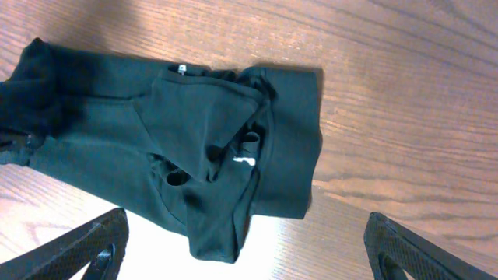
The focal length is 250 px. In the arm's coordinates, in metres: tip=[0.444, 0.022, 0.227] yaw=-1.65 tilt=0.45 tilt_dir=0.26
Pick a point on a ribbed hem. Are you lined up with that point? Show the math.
Ribbed hem: pixel (284, 187)
Going straight down, the gripper lands at: (276, 166)
Error right in the image ≈ 0.010 m
Error up in the image ≈ -0.026 m
Image right, in the arm's axes = (cos(yaw), sin(yaw)) = (cos(-1.65), sin(-1.65)) = (-0.079, -0.997)
Image up, in the arm's axes = (-sin(yaw), cos(yaw)) = (0.997, -0.079)
Move = error right × image right + error up × image up = 0.010 × (-0.079, -0.997) + (-0.026) × (0.997, -0.079) = (-0.027, -0.008) m
Goal = tip + move = (0.444, 0.022) + (-0.027, -0.008) = (0.417, 0.014) m
Distance to move = √((-0.027)² + (-0.008)²) = 0.028 m
Lined up (within 0.02 m)? 0.028 ≥ 0.02, so no
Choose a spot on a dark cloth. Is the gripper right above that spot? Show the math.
Dark cloth: pixel (191, 145)
Going straight down, the gripper lands at: (276, 166)
Error right in the image ≈ -0.096 m
Error up in the image ≈ 0.027 m
Image right, in the arm's axes = (cos(yaw), sin(yaw)) = (cos(-1.65), sin(-1.65)) = (-0.079, -0.997)
Image up, in the arm's axes = (-sin(yaw), cos(yaw)) = (0.997, -0.079)
Move = error right × image right + error up × image up = -0.096 × (-0.079, -0.997) + 0.027 × (0.997, -0.079) = (0.035, 0.094) m
Goal = tip + move = (0.444, 0.022) + (0.035, 0.094) = (0.479, 0.116) m
Distance to move = √(0.035² + 0.094²) = 0.100 m
Lined up (within 0.02 m)? 0.100 ≥ 0.02, so no
